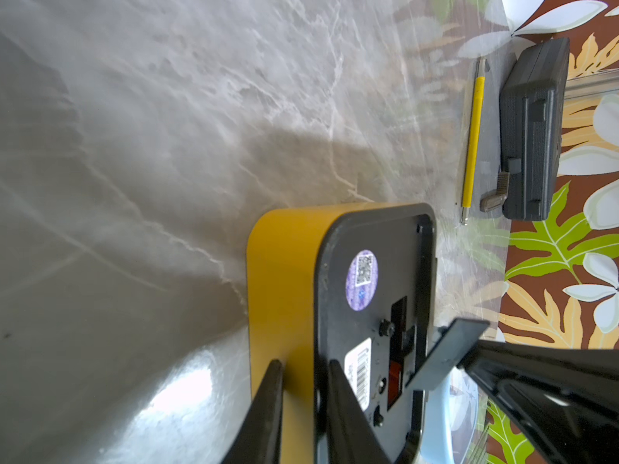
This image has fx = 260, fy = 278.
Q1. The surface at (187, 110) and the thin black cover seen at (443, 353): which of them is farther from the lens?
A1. The thin black cover seen at (443, 353), it's more distant.

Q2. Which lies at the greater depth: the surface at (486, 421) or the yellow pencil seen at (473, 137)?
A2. The surface at (486, 421), by depth.

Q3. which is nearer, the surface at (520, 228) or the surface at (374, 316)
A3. That would be the surface at (374, 316).

